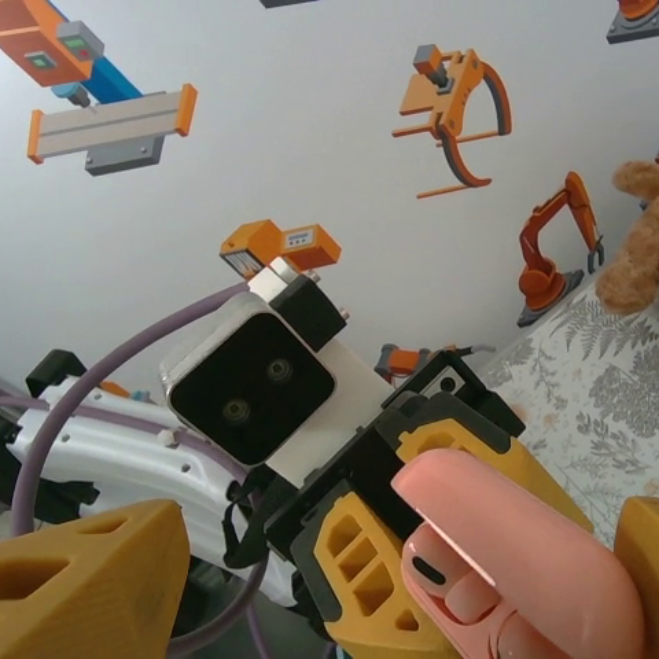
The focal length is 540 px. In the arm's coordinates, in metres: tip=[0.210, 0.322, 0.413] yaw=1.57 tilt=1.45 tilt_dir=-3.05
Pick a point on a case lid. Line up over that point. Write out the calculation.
Case lid: at (521, 549)
Going straight down, the gripper lands at: (471, 583)
Offset right in the image ≈ 0.017 m
Offset up in the image ≈ -0.007 m (measured in the arm's xy plane; from this camera angle, the point appears above the landing spot)
Image right, in the arm's axes = (cos(yaw), sin(yaw)) = (cos(1.57), sin(1.57)) = (0.001, 1.000)
Image up, in the arm's axes = (-sin(yaw), cos(yaw)) = (-1.000, 0.001)
Move = offset right × image right + offset up × image up = 0.017 × (0.001, 1.000) + (-0.007) × (-1.000, 0.001) = (0.007, 0.017) m
Goal = tip + move = (0.210, 0.322) + (0.007, 0.017) = (0.217, 0.339) m
Distance to move = √(0.007² + 0.017²) = 0.018 m
Lined up before the move (within 0.02 m)? 0.018 < 0.02, so yes
